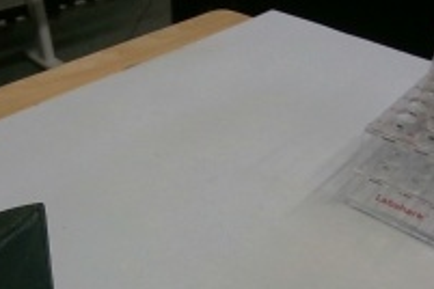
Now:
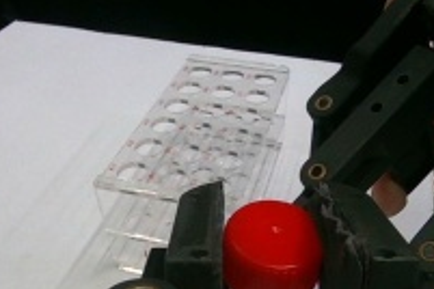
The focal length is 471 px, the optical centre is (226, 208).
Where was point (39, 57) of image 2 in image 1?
[291, 41]
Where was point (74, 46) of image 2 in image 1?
[320, 38]
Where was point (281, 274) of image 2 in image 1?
moved
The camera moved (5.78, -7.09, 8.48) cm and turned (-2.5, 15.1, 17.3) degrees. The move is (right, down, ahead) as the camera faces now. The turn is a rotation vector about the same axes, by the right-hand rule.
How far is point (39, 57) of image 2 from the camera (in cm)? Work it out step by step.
Same point in image 1: (291, 41)
Lens distortion: small
Corrected for the turn = (291, 41) rotated by (2.5, -15.1, -17.3) degrees = (110, 22)
Disparity in x = 110 − 39 = 71 px
Pixels from centre = 110 − 226 = -116 px
Depth = (focal length × move right − pixels from centre × move ahead) / disparity = (471 × 5.78 − (-116) × 8.48) / 71 = (2722.38 − (-983.68)) / 71 = 3706.06 / 71 = 52.2 cm
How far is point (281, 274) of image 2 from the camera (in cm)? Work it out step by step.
Same point in image 1: it moved, so can't triangulate
Depth ≈ 9.5 cm
